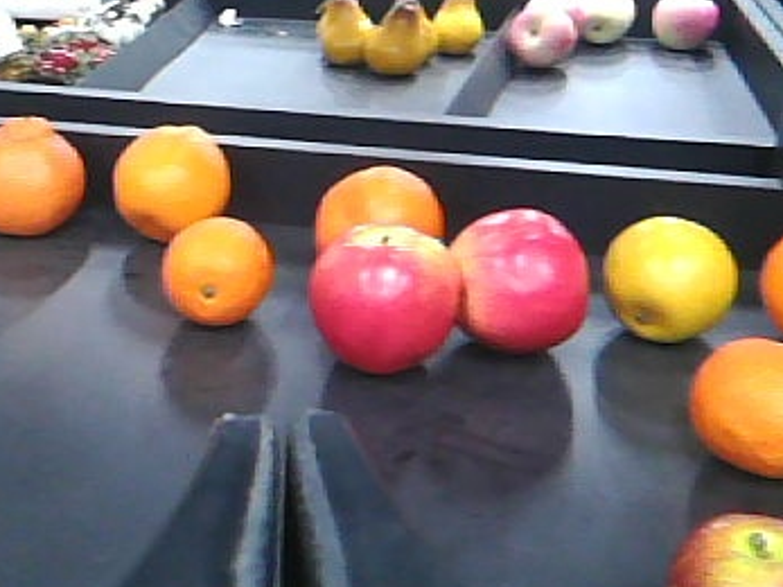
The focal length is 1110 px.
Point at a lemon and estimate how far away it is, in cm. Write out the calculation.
Pixel: (669, 272)
Edges: (612, 305), (727, 247)
Size in the image = √((727 - 612)² + (305 - 247)²) = 129 px
True size ≈ 8.2 cm
Distance = focal length × true size / size in the image = 1110 × 8.2 / 129 = 70.6 cm
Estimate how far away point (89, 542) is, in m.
0.517
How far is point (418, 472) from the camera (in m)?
0.596
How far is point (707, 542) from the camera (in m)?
0.444
